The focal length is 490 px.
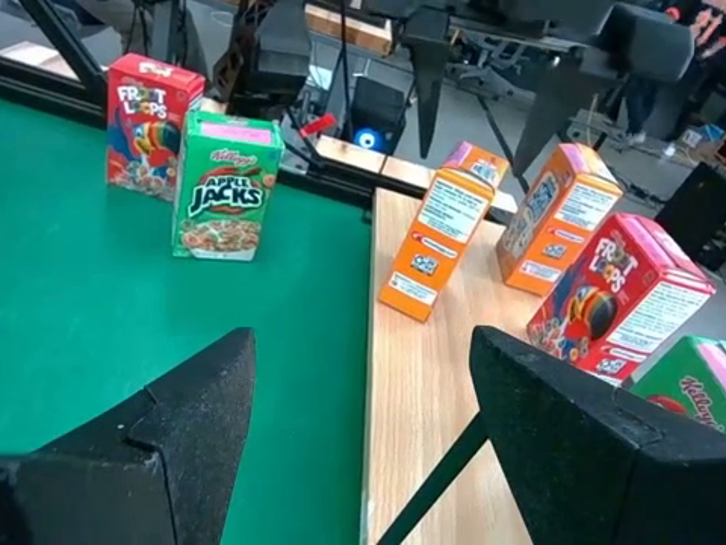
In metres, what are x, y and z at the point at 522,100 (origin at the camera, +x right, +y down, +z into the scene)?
(1.437, -1.558, 4.579)

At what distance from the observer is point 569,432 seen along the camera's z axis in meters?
0.074

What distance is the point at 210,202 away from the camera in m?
0.397

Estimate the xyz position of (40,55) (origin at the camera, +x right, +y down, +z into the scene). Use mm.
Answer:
(-449, -302, 649)

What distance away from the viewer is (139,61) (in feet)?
1.388

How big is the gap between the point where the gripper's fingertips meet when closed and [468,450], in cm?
7.5

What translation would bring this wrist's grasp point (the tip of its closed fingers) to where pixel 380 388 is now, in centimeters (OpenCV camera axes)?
(0.9, 5.8, 21.9)

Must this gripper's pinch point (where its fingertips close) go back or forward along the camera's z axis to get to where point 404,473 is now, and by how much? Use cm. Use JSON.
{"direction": "forward", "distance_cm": 17.4}

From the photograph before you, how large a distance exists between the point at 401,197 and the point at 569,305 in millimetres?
229

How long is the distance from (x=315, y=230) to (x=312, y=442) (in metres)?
0.256

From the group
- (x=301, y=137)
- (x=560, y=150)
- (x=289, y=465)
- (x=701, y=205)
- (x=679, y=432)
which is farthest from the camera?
(x=701, y=205)

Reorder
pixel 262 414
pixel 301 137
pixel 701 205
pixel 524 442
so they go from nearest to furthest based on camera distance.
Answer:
pixel 524 442 < pixel 262 414 < pixel 301 137 < pixel 701 205

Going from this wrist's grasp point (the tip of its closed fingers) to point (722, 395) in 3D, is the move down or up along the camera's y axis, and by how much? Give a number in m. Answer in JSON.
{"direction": "down", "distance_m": 0.038}

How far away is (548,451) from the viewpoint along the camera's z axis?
0.263ft

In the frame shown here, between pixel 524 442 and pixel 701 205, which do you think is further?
pixel 701 205

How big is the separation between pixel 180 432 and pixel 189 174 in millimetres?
344

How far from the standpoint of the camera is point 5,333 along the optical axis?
31.1cm

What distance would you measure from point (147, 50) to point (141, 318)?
1.463m

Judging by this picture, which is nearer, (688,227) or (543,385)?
(543,385)

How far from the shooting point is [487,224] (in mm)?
565

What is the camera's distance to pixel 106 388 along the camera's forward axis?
1.005 ft

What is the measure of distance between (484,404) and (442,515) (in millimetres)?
201

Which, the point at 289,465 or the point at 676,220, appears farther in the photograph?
the point at 676,220

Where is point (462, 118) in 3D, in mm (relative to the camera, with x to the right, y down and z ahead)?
(736, -1154, 3766)

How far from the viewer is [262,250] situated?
47.3 centimetres

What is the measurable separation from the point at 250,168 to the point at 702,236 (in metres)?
3.238

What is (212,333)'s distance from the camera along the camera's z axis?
1.222 feet
